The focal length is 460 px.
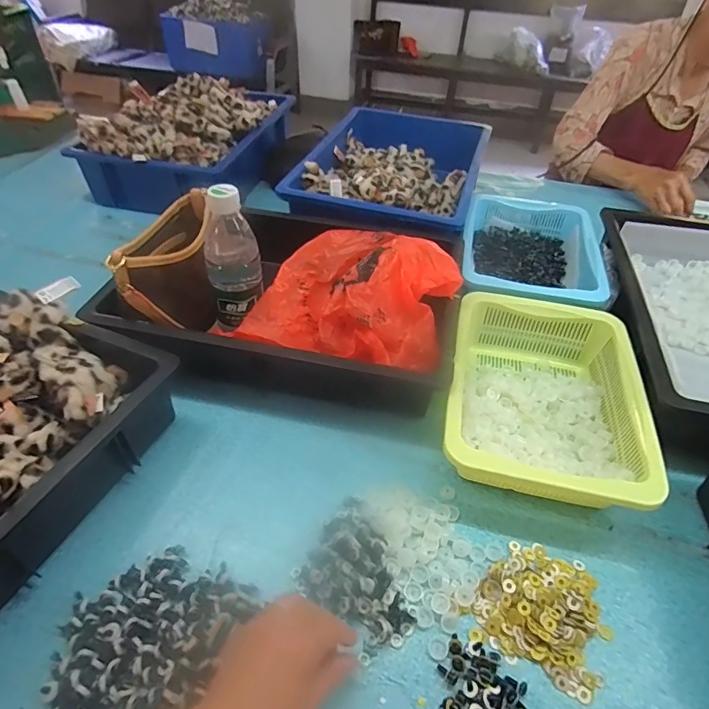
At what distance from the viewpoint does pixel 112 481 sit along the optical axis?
0.47 m

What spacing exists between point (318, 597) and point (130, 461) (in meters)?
0.24

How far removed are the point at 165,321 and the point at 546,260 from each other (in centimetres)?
62.8

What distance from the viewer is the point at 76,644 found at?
14.63 inches

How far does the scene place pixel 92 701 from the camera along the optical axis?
0.35m

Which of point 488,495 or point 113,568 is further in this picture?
point 488,495

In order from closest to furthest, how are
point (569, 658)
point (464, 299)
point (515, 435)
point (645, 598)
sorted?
point (569, 658)
point (645, 598)
point (515, 435)
point (464, 299)

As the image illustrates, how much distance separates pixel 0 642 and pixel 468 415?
0.48 m

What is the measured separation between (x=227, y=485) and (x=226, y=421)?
0.08 metres

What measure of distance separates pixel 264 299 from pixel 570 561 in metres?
0.43

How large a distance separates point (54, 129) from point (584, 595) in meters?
1.41

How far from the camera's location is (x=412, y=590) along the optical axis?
1.370 feet

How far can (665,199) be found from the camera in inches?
36.52

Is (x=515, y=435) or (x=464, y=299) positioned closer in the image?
(x=515, y=435)

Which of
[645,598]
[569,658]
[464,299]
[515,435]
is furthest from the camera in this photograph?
[464,299]

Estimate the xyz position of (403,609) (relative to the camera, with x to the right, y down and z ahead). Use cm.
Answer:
(4.3, 22.4, 40.6)

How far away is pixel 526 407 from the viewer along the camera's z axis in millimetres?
560

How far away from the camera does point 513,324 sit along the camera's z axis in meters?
0.63

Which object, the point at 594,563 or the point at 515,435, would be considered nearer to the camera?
the point at 594,563

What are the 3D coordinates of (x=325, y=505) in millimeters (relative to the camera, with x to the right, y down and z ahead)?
(-30, 155, 474)

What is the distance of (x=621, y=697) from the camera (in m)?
0.37

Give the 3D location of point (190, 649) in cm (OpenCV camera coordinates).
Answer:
(-13.2, 23.8, 37.1)

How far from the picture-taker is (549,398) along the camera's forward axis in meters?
0.57
